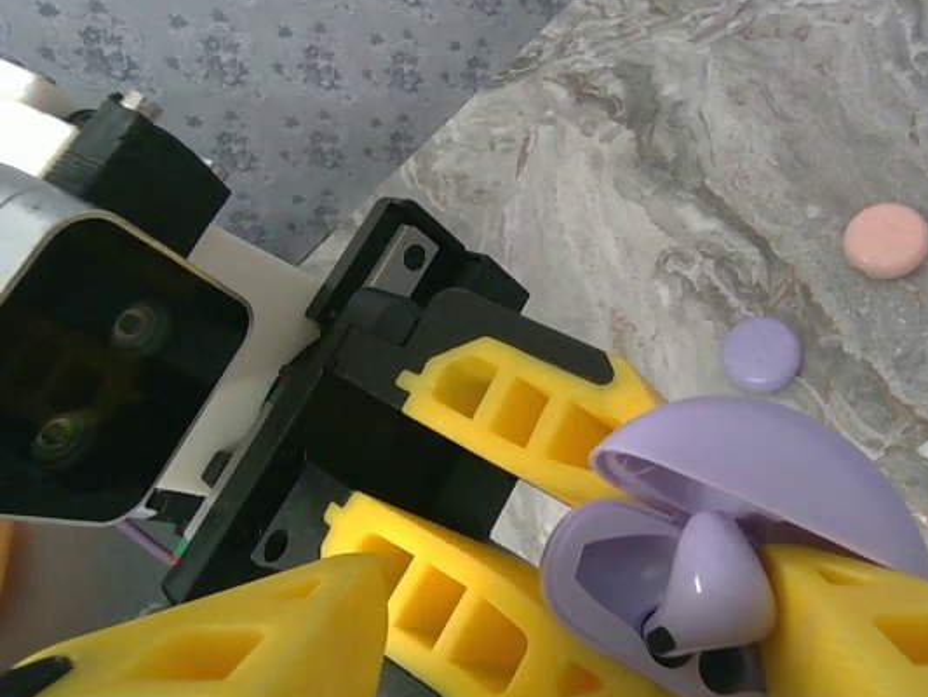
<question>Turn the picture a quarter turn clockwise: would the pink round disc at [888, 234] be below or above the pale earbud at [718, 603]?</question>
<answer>below</answer>
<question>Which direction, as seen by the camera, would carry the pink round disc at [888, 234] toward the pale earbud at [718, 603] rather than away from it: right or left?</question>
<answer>left</answer>
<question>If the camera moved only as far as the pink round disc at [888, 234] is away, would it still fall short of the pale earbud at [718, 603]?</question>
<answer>no</answer>
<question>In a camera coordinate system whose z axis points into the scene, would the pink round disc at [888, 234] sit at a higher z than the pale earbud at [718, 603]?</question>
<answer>yes</answer>
